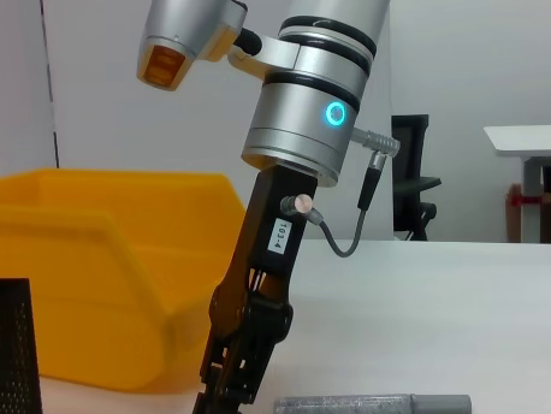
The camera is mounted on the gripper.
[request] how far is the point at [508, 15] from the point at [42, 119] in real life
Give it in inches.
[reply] 81.2
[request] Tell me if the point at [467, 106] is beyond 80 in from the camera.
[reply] Yes
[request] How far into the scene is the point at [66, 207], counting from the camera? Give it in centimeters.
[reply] 60.6
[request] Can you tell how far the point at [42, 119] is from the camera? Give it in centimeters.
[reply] 85.1
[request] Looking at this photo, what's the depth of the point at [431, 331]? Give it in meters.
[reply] 0.549
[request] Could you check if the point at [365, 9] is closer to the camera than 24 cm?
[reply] No
